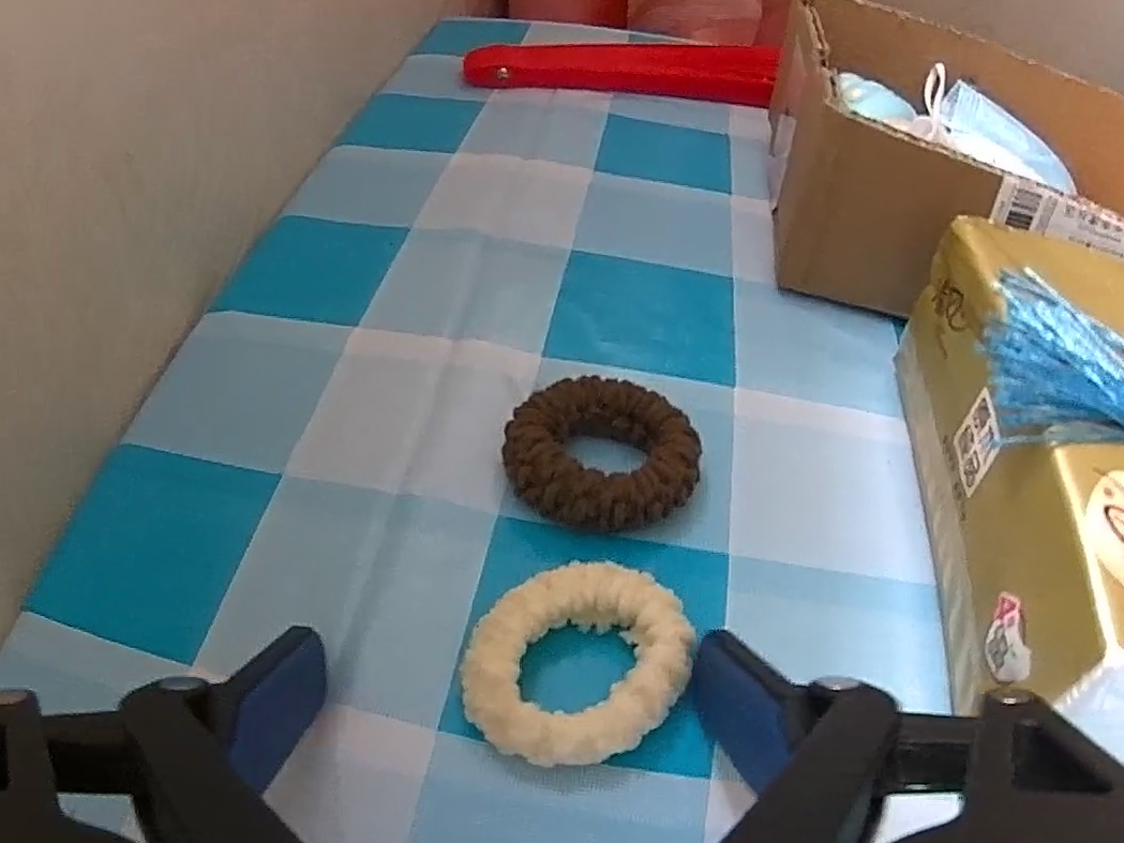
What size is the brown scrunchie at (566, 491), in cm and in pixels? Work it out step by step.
Physical size ≈ 4.6 cm
Edges: (503, 439), (698, 470)
Size in the image = sqrt((698 - 503)^2 + (470 - 439)^2) = 197 px
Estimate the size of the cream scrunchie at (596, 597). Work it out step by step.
Physical size ≈ 4.0 cm
Edges: (507, 593), (646, 733)
Size in the image = sqrt((646 - 507)^2 + (733 - 593)^2) = 197 px
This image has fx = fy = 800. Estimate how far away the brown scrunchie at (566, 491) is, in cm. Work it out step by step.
Depth = focal length * physical size / size in the image = 800 * 4.6 / 197 = 18.7 cm
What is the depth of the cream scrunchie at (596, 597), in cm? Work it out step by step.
Depth = focal length * physical size / size in the image = 800 * 4.0 / 197 = 16.2 cm
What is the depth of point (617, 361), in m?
0.225
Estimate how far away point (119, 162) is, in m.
0.179
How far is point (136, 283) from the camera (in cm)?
20.1
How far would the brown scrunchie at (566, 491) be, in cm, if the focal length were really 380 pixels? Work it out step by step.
Depth = focal length * physical size / size in the image = 380 * 4.6 / 197 = 8.9 cm
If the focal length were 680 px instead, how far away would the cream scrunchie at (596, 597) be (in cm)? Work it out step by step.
Depth = focal length * physical size / size in the image = 680 * 4.0 / 197 = 13.8 cm
